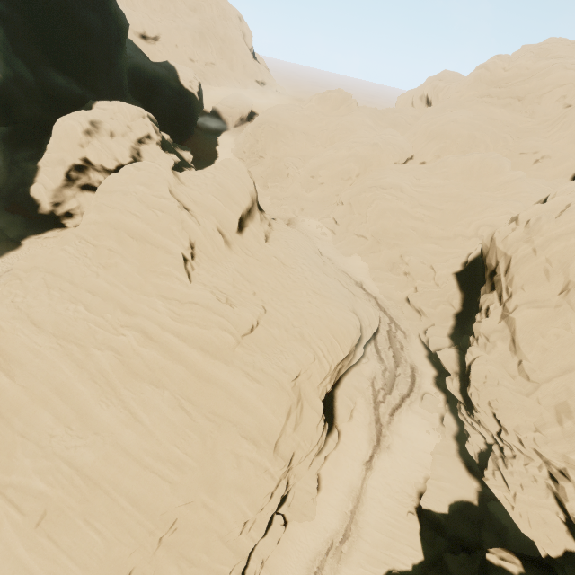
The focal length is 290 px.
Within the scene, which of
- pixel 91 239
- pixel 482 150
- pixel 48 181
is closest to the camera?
pixel 91 239

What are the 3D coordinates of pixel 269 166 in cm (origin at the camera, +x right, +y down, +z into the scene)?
(-326, -2137, 5084)

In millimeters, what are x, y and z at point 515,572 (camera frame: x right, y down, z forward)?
(11016, 13798, 13906)

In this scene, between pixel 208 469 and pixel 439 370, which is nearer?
pixel 208 469

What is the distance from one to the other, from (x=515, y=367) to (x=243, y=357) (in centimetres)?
1636

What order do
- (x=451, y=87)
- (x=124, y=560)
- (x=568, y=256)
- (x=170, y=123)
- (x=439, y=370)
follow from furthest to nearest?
(x=170, y=123) > (x=451, y=87) > (x=439, y=370) > (x=568, y=256) > (x=124, y=560)

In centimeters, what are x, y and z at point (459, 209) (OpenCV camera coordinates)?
(1982, -895, 3312)

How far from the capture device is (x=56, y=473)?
12.8 metres

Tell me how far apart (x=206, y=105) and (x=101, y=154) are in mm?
58380

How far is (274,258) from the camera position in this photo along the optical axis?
24.2m

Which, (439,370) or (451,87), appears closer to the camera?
(439,370)

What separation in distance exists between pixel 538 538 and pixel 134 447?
792 inches

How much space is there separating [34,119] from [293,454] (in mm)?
44127

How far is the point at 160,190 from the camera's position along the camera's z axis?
20.4 m

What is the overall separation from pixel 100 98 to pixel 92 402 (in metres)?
44.8

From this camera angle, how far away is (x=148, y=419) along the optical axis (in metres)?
14.3

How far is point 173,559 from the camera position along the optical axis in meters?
13.7

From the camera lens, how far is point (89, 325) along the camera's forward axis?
16.2 metres

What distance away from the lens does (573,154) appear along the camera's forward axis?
35.8m

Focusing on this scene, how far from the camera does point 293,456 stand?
1622 cm

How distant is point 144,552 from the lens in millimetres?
13078

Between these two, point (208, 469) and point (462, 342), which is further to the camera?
point (462, 342)

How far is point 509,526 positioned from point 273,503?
15953mm
